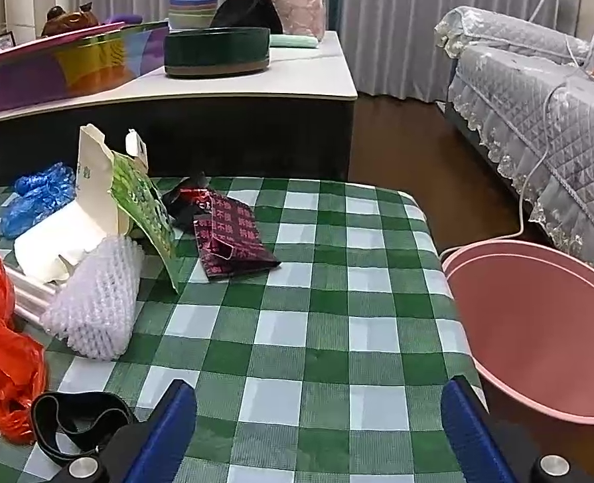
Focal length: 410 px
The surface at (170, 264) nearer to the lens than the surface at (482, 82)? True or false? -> true
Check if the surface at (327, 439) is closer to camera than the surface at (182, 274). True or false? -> true
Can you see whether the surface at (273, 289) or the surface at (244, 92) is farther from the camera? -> surface at (244, 92)
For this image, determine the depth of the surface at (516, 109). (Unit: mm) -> 991
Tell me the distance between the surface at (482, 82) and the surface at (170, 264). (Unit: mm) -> 1337
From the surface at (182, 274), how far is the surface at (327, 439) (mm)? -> 172
